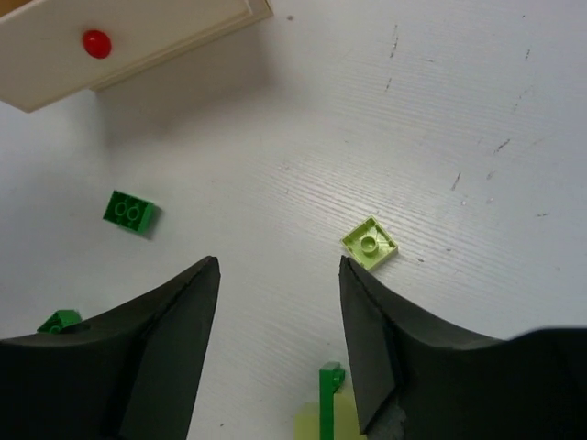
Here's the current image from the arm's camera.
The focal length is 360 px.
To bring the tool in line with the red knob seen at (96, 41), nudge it left.
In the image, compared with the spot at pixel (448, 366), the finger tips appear higher.
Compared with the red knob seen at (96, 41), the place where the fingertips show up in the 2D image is lower.
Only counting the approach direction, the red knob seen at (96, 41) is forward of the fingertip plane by 181 millimeters.
